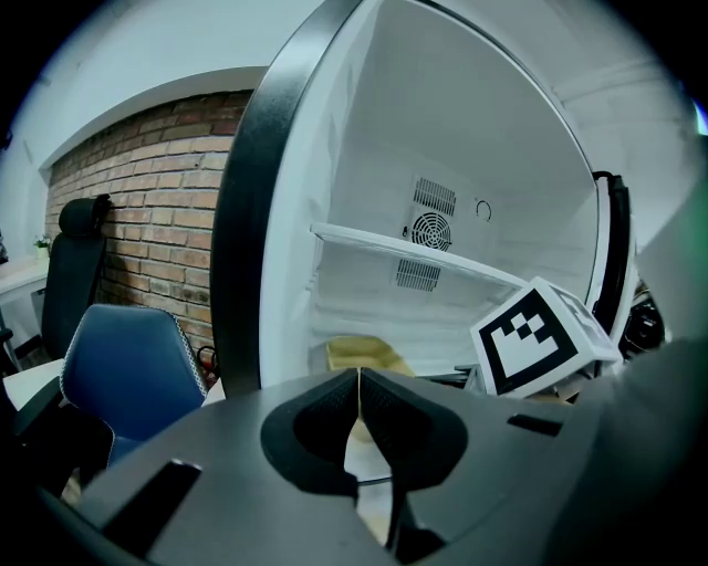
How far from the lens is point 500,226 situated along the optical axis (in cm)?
28.8

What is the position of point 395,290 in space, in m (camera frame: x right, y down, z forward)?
(0.071, 0.011, 0.299)

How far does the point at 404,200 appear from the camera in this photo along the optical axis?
26.1 centimetres

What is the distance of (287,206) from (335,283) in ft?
0.75

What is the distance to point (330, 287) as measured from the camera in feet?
0.91

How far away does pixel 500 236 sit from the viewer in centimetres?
29.0

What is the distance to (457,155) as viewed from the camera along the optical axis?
0.24 m

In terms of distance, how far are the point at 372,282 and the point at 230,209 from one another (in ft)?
0.83

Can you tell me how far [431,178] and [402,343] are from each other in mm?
325

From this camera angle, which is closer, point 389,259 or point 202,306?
point 389,259

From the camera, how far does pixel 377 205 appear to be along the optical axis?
10.10 inches

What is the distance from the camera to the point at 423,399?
0.208ft

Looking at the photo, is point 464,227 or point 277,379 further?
point 464,227

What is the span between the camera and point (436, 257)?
0.360ft

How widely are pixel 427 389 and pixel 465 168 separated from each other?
0.37 meters

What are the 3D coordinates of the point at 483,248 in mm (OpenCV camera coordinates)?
(276, -78, 306)

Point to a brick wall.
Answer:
[143,187]
